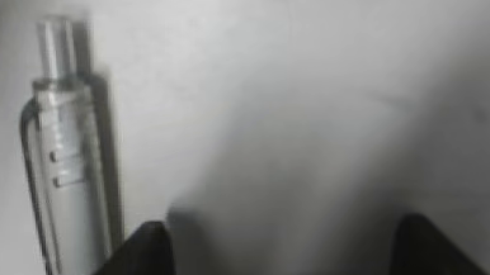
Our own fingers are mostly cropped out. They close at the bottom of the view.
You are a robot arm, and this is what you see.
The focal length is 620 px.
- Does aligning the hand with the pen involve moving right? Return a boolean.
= false
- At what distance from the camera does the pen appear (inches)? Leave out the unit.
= 4.3
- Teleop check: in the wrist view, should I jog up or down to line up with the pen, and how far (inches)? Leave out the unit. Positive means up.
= 1.2
